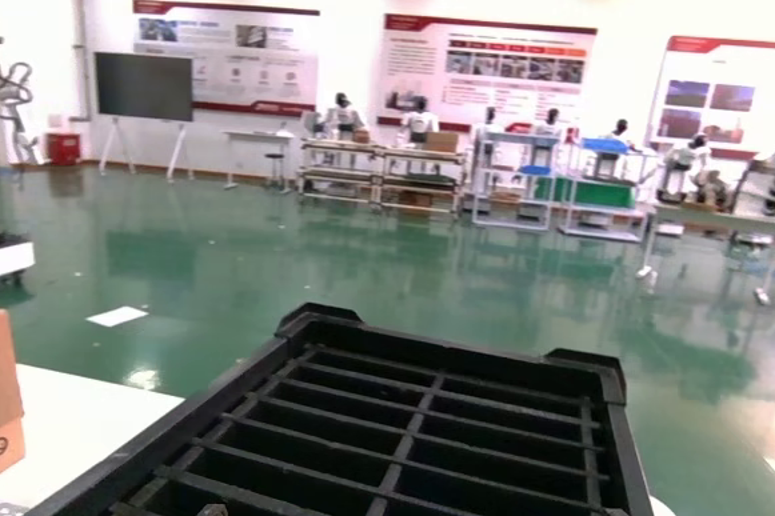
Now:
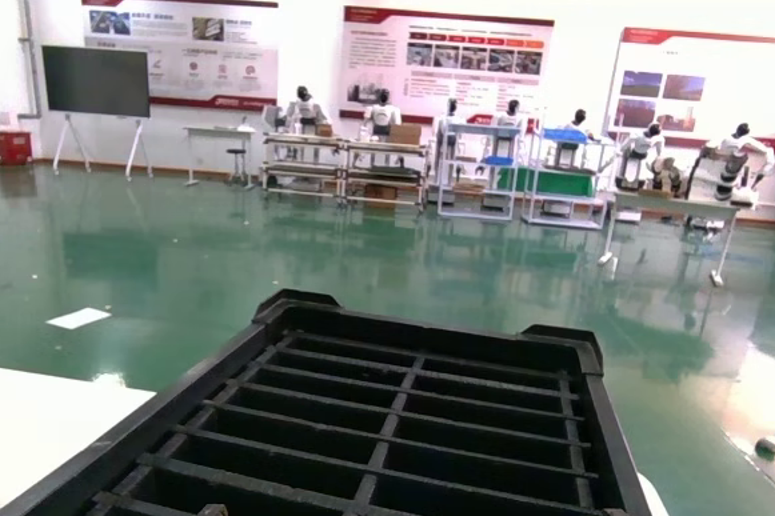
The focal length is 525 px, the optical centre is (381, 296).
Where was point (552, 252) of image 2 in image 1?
[589, 264]
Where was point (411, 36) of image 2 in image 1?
[451, 44]
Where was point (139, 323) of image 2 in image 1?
[174, 323]
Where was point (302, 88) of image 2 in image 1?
[340, 95]
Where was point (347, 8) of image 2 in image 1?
[388, 16]
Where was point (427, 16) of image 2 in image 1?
[468, 24]
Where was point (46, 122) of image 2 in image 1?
[95, 124]
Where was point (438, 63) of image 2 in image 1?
[477, 71]
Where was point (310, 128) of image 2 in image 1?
[347, 134]
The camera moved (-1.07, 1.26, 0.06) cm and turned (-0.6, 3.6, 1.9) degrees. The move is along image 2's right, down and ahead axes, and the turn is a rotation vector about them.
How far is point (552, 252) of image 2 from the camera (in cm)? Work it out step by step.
Same point in image 1: (589, 264)
Lens distortion: small
With the camera's turn undone = (589, 264) rotated by (0.6, -3.6, -1.9) degrees = (551, 253)
Disparity in x = 551 - 552 = -1 px, too small to triangulate
Estimated depth ≈ 484.6 cm
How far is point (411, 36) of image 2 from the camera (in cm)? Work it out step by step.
Same point in image 1: (451, 44)
Lens distortion: small
With the camera's turn undone = (451, 44) rotated by (0.6, -3.6, -1.9) degrees = (409, 37)
Disparity in x = 409 - 411 = -2 px, too small to triangulate
Estimated depth ≈ 594.0 cm
